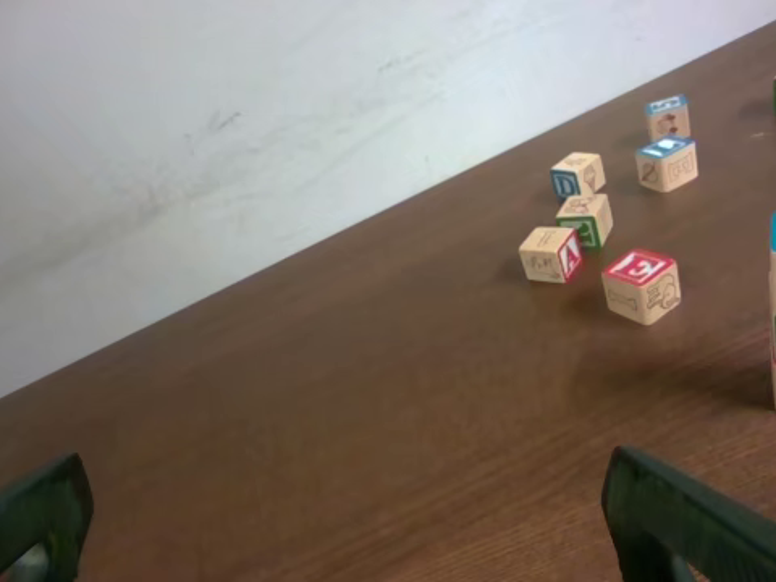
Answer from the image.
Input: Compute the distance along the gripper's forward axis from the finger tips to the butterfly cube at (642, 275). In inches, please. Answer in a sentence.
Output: I'd say 8.3 in.
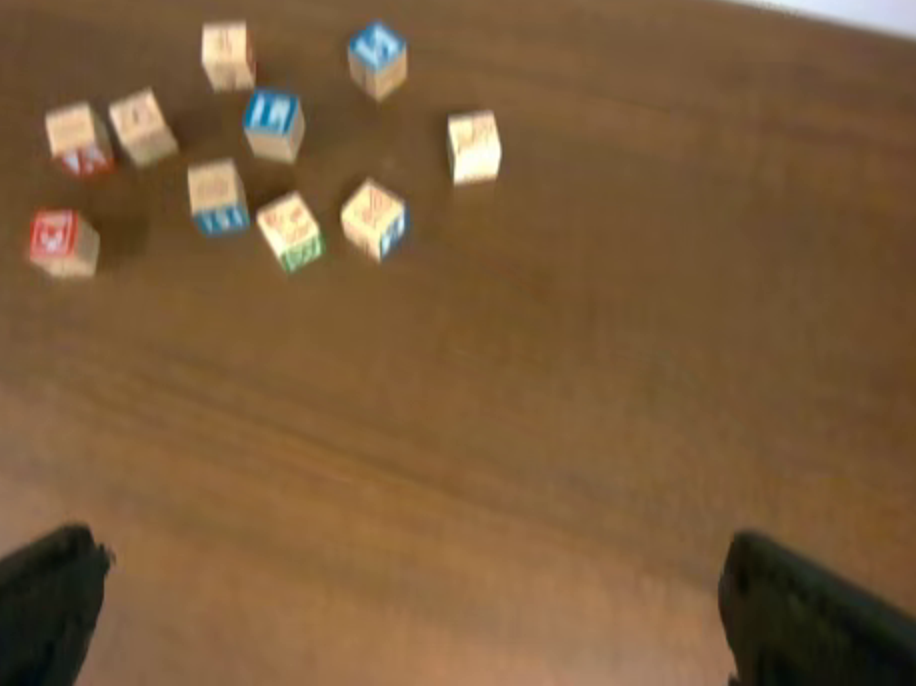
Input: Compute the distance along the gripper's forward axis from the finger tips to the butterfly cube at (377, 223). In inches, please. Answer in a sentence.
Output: I'd say 12.5 in.
